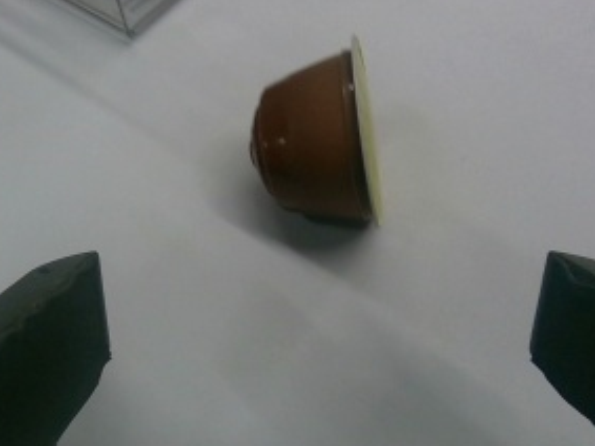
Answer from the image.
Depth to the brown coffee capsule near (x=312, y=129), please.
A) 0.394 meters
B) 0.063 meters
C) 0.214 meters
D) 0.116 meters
D
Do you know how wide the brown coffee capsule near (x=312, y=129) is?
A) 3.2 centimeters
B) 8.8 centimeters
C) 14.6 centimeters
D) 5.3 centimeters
A
